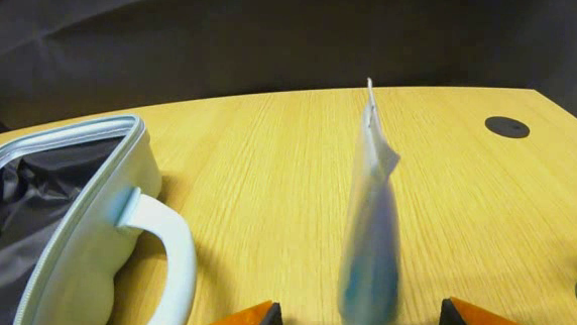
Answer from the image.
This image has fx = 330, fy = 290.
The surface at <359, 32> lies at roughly 14.3 inches from the camera.
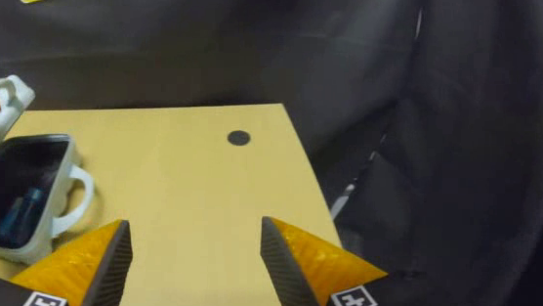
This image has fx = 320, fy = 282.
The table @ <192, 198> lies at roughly 23.4 inches from the camera.
